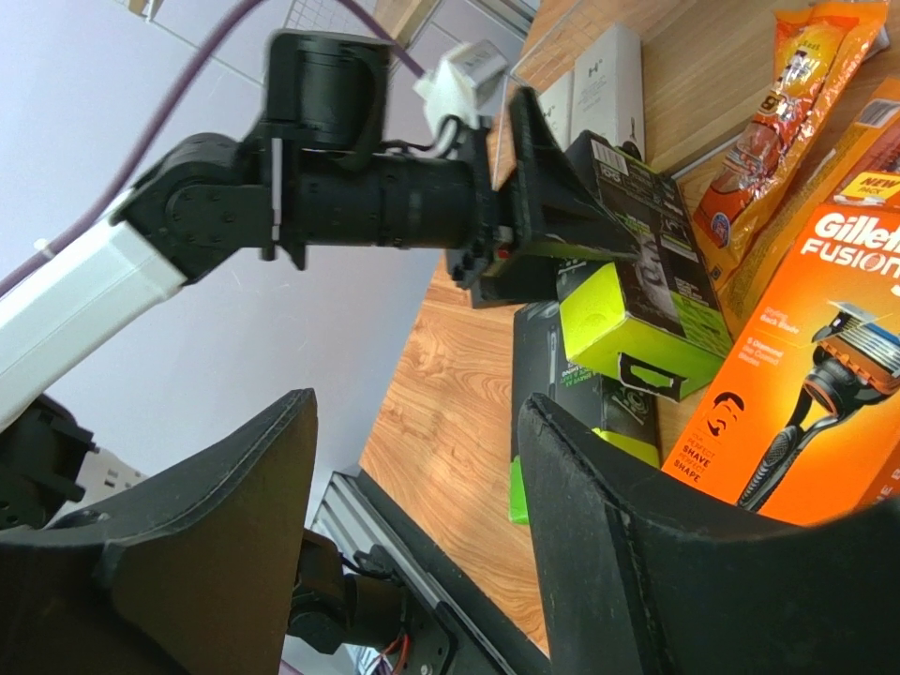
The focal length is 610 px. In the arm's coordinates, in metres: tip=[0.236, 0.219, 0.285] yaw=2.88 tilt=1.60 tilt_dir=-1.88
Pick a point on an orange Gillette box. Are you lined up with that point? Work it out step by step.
Orange Gillette box: at (871, 338)
Spot straight below the gripper: (883, 588)
Error right in the image ≈ 0.047 m
Error up in the image ≈ 0.100 m
Image right, in the arm's axes = (cos(yaw), sin(yaw)) = (cos(2.88), sin(2.88)) = (-0.966, 0.259)
Image up, in the arm's axes = (-sin(yaw), cos(yaw)) = (-0.259, -0.966)
Move = error right × image right + error up × image up = 0.047 × (-0.966, 0.259) + 0.100 × (-0.259, -0.966) = (-0.071, -0.084) m
New position = tip + move = (0.236, 0.219) + (-0.071, -0.084) = (0.165, 0.135) m
Distance to move = √((-0.071)² + (-0.084)²) = 0.110 m
Lined up (within 0.02 m)? 0.110 ≥ 0.02, so no
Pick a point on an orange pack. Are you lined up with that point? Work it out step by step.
Orange pack: at (825, 34)
Spot straight below the gripper: (883, 588)
Error right in the image ≈ 0.121 m, after correcting for the viewing angle (in raw pixels, the point is left of the landing spot)
Error up in the image ≈ 0.298 m
Image right, in the arm's axes = (cos(yaw), sin(yaw)) = (cos(2.88), sin(2.88)) = (-0.966, 0.259)
Image up, in the arm's axes = (-sin(yaw), cos(yaw)) = (-0.259, -0.966)
Move = error right × image right + error up × image up = 0.121 × (-0.966, 0.259) + 0.298 × (-0.259, -0.966) = (-0.194, -0.257) m
New position = tip + move = (0.236, 0.219) + (-0.194, -0.257) = (0.042, -0.038) m
Distance to move = √((-0.194)² + (-0.257)²) = 0.322 m
Lined up (within 0.02 m)? 0.322 ≥ 0.02, so no
